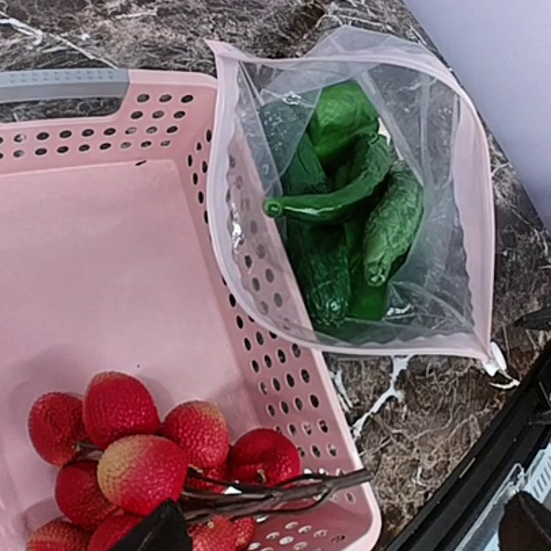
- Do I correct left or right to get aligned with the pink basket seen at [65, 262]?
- Left
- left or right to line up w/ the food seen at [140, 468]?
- Left
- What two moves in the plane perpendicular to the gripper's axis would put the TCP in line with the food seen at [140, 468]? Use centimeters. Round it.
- Left by 8 centimeters; down by 5 centimeters
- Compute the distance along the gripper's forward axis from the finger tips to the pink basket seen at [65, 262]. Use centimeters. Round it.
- 17 centimeters
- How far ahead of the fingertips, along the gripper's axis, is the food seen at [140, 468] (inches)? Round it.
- 2 inches
